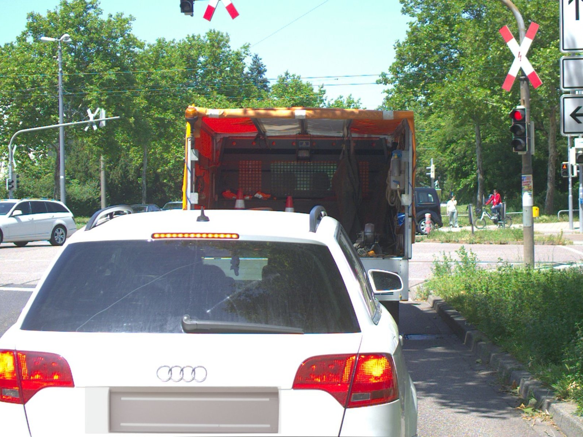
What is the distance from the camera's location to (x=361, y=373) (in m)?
4.40

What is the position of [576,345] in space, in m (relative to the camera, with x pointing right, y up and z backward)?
(2.23, -0.99, -9.82)

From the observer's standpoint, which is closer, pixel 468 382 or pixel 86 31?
pixel 468 382

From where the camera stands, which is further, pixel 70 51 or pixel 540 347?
pixel 70 51

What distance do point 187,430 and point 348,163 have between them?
10764 millimetres

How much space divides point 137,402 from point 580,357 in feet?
17.5

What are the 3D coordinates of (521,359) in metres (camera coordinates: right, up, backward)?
(1.99, -1.21, -10.82)

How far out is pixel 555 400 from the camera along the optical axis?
28.8 ft

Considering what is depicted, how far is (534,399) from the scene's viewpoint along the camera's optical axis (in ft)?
30.6

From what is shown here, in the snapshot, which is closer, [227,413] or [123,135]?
[227,413]

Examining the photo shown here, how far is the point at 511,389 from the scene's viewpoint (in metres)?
10.00

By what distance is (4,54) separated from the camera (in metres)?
78.4

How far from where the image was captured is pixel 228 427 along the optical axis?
14.6 feet

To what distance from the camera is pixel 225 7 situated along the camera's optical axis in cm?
2565

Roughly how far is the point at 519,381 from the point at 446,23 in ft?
196

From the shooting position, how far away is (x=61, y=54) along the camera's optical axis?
246 ft

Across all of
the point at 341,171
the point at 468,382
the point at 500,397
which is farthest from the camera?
the point at 341,171

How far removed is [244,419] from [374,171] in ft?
35.4

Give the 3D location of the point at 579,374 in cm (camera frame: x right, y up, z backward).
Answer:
(206, -111, -897)

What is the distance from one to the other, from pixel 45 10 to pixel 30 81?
7.54 m

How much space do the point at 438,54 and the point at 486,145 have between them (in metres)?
8.75

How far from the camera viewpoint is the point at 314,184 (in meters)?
15.1

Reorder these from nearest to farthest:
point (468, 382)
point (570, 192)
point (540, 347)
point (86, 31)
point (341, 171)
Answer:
point (468, 382), point (540, 347), point (341, 171), point (570, 192), point (86, 31)
